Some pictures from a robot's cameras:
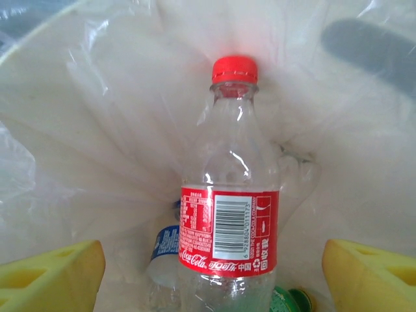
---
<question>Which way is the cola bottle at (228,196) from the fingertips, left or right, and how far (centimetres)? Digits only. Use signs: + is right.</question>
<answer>1.0</answer>
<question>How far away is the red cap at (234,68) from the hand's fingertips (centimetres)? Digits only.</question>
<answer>11.3</answer>
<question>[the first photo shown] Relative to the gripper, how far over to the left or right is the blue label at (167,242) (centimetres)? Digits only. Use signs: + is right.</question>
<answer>-4.4</answer>
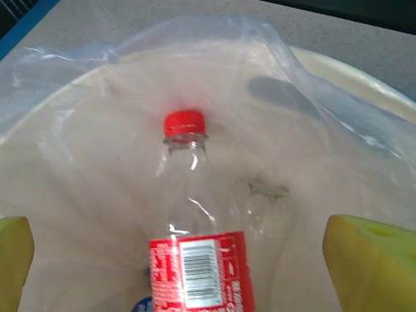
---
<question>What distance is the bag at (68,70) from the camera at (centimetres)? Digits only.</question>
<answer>19.7</answer>
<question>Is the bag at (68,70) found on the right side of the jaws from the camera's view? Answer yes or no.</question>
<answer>no</answer>
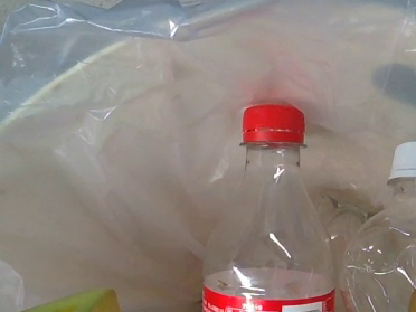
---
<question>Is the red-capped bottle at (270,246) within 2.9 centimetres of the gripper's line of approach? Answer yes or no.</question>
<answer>no</answer>
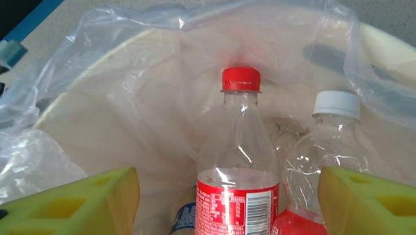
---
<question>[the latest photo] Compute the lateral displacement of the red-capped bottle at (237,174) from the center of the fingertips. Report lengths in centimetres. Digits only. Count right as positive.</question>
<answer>0.7</answer>
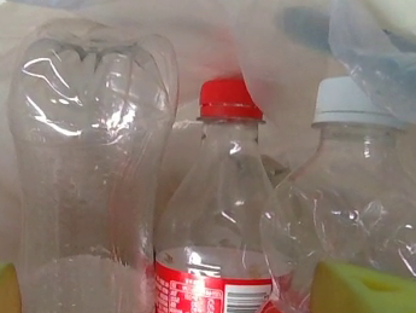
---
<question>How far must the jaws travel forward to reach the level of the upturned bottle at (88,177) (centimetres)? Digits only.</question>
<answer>8.2</answer>
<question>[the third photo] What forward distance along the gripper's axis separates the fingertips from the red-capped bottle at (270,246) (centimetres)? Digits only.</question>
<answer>8.7</answer>
